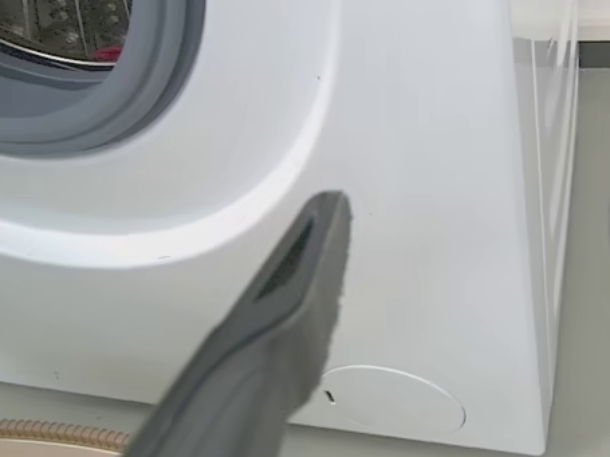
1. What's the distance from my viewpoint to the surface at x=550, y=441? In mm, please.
I'd say 537 mm.
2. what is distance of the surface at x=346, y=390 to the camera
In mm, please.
Roughly 515 mm from the viewpoint.
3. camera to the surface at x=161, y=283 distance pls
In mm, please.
The depth is 478 mm.
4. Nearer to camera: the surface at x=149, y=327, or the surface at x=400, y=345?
The nearer one is the surface at x=400, y=345.
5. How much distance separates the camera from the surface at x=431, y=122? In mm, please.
Around 294 mm.
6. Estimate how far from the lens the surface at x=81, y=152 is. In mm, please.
The depth is 439 mm.
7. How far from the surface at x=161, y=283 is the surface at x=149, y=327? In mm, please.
71 mm
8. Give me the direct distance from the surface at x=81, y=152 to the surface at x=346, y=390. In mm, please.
My estimate is 248 mm.
